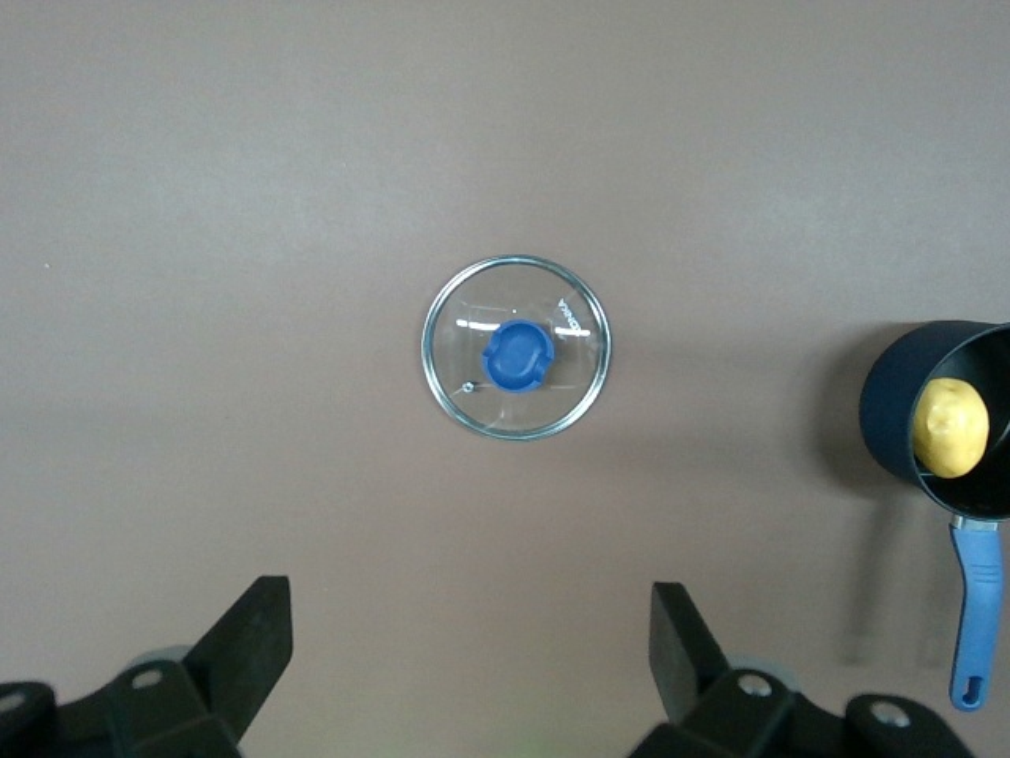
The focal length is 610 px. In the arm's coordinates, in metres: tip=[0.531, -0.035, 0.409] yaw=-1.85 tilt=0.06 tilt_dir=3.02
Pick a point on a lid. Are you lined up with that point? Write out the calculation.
Lid: at (516, 332)
Spot straight below the gripper: (494, 386)
Gap right in the image ≈ 0.020 m
Gap up in the image ≈ 0.054 m
Image right, in the arm's axes = (cos(yaw), sin(yaw)) = (cos(-1.85), sin(-1.85)) = (-0.276, -0.961)
Image up, in the arm's axes = (-sin(yaw), cos(yaw)) = (0.961, -0.276)
Move = gap right × image right + gap up × image up = 0.020 × (-0.276, -0.961) + 0.054 × (0.961, -0.276) = (0.046, -0.034) m
Target = tip + move = (0.531, -0.035) + (0.046, -0.034) = (0.577, -0.069) m
Distance to move = √(0.046² + (-0.034)²) = 0.057 m
Lined up (within 0.02 m)? 0.057 ≥ 0.02, so no
